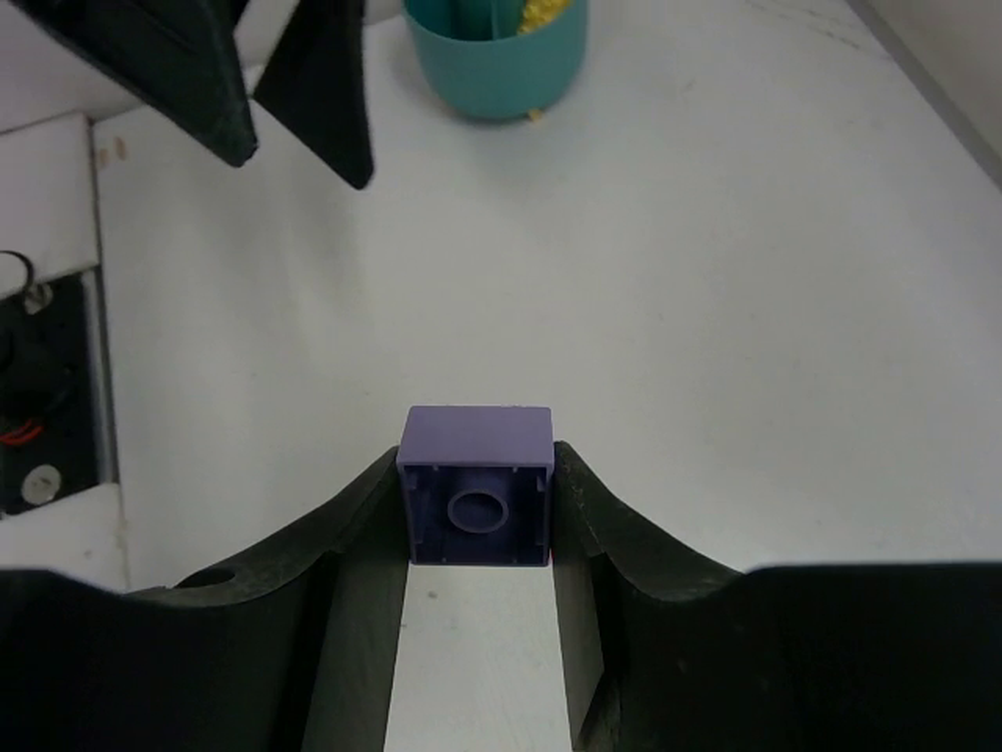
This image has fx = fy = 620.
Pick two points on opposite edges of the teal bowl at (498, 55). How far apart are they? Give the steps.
Real span ~ 13.1 cm
Edges: (420, 61), (581, 61)
Span in the image = 581 - 420 = 161 px
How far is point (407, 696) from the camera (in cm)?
37.7
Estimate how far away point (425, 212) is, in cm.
51.4
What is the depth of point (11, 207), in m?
0.572
